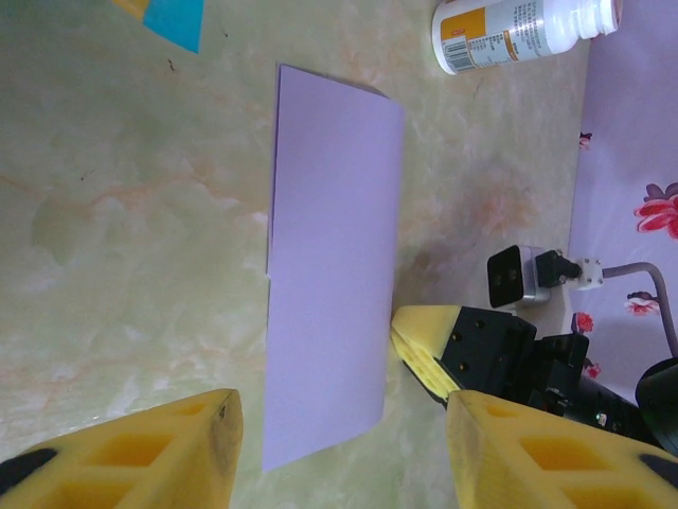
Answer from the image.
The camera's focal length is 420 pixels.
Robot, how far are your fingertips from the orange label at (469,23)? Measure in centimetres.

Around 26.4 cm, I'd say.

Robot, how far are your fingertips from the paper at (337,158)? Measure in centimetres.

Around 15.7 cm, I'd say.

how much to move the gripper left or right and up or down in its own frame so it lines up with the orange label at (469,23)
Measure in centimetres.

It's 7.9 cm right and 7.2 cm up in the gripper's frame.

